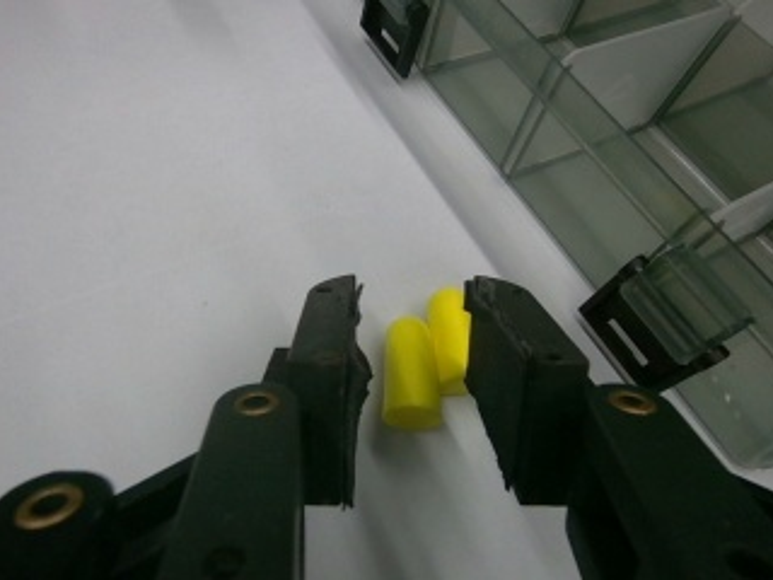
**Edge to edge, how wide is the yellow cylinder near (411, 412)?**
1.1 centimeters

